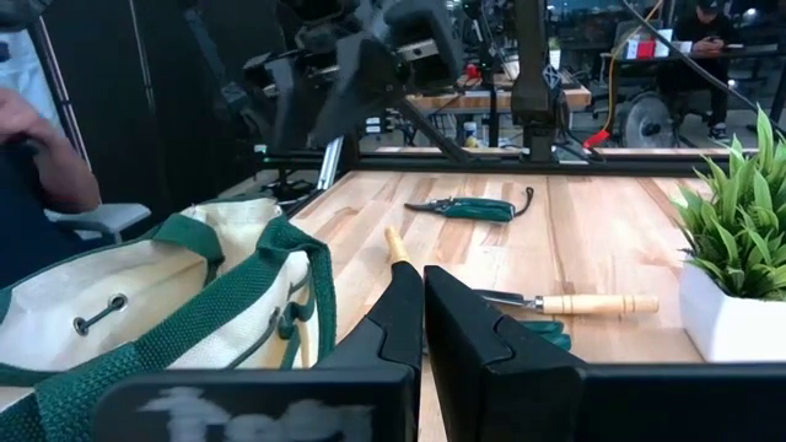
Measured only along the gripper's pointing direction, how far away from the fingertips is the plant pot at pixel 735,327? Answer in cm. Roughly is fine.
13 centimetres.
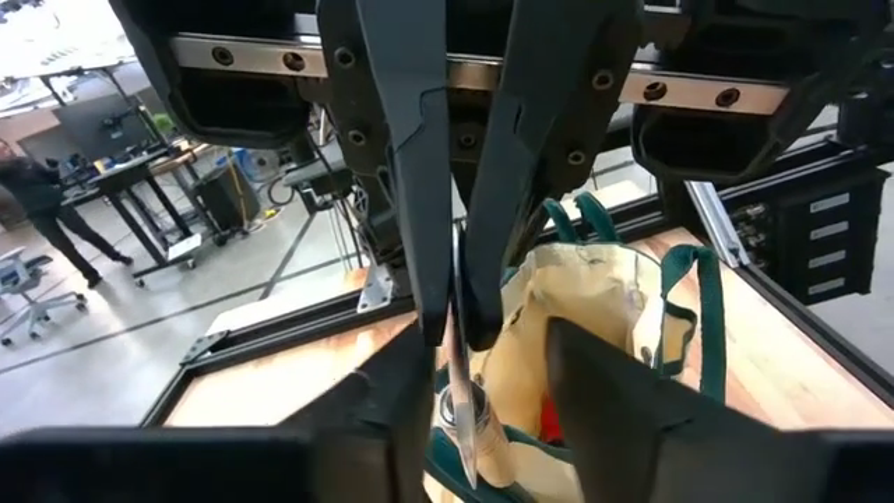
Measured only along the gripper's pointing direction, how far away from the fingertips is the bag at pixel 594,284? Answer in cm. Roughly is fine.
26 centimetres.
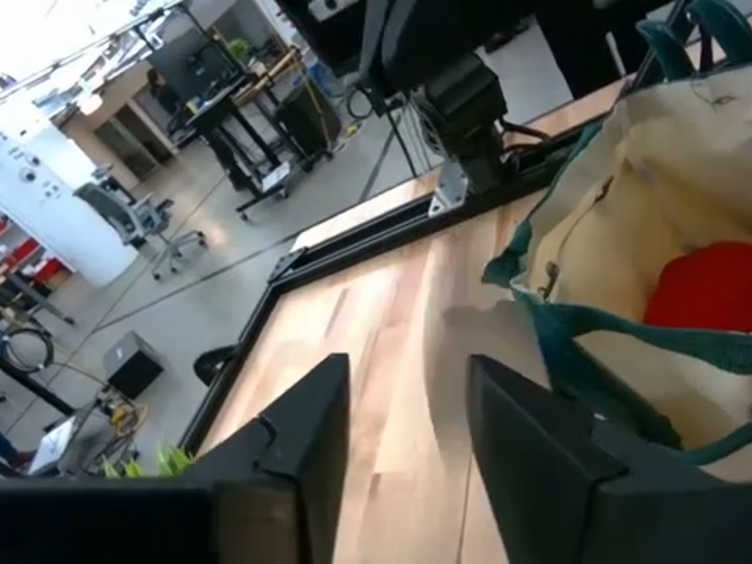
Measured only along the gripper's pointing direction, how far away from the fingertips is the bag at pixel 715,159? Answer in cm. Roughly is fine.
22 centimetres.
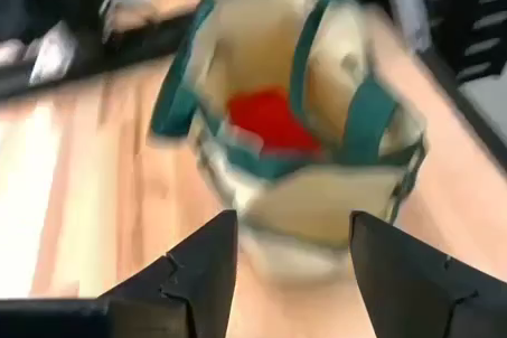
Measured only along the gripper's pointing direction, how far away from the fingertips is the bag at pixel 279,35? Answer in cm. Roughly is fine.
17 centimetres.
